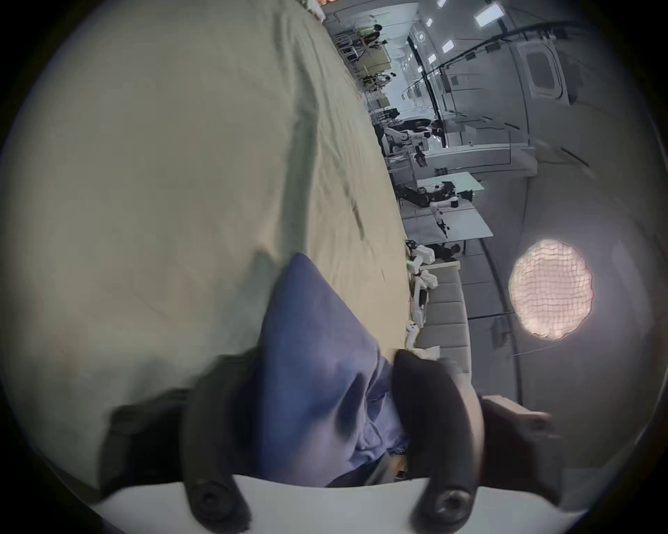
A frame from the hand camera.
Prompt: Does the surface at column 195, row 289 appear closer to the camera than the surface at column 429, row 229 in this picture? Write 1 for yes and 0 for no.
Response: 1

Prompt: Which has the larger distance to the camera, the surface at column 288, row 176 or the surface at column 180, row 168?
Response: The surface at column 288, row 176.

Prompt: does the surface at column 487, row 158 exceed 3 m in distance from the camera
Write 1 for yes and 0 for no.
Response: 1

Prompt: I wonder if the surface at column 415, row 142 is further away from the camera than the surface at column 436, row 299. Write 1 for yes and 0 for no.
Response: 1

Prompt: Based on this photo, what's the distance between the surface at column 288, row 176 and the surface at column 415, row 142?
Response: 4.11 m.

